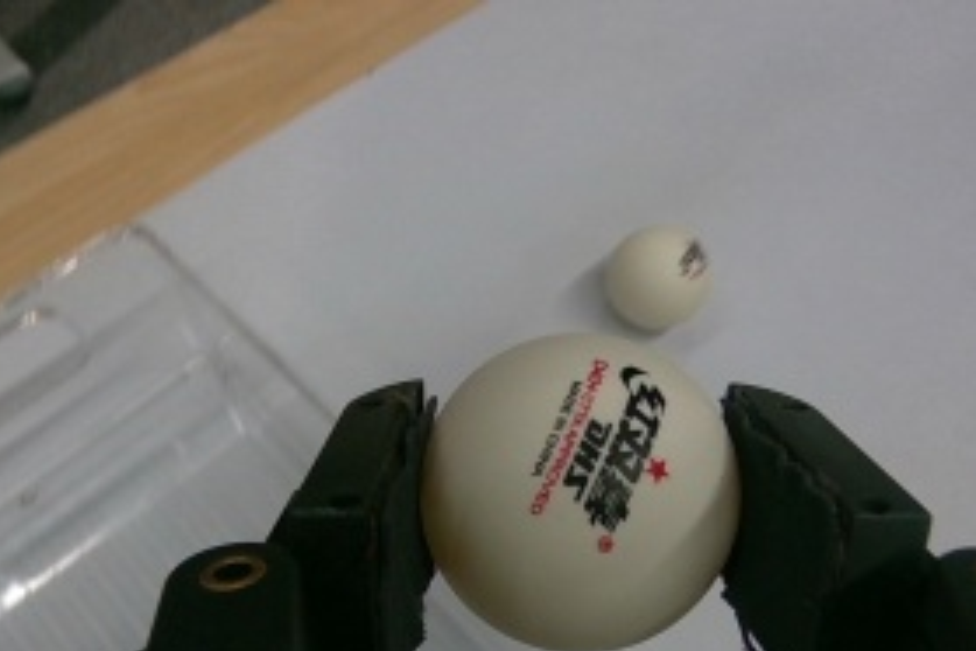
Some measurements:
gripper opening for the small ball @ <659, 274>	4 cm
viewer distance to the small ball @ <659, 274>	28 cm
